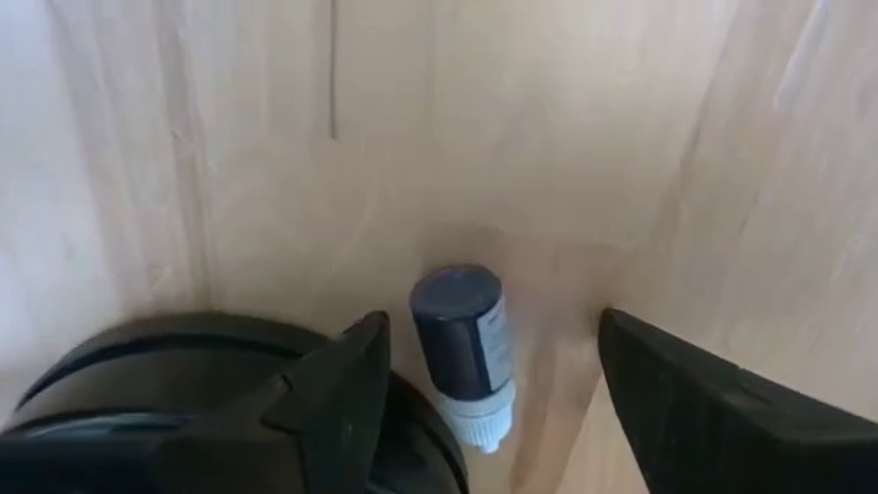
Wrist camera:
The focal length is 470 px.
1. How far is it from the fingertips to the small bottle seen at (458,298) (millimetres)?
23mm
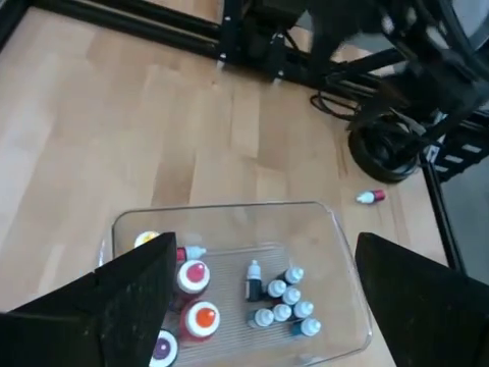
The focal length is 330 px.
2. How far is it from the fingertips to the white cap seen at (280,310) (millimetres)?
286mm
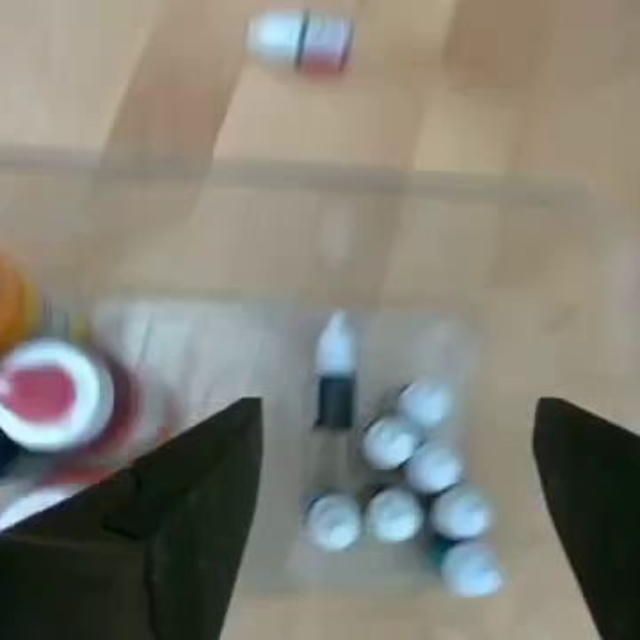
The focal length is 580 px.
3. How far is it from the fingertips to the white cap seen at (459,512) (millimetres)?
122mm
